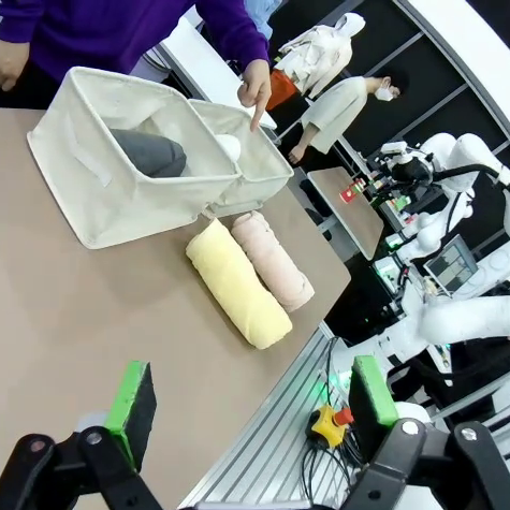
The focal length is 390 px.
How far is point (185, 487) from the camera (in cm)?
38.7
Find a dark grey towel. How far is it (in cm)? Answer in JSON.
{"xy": [154, 153], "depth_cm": 60.5}
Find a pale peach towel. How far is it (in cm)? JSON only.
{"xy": [273, 259], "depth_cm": 75.4}
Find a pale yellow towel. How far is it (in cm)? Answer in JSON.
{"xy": [236, 283], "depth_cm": 60.5}
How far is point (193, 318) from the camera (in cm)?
56.9
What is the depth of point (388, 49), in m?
3.644
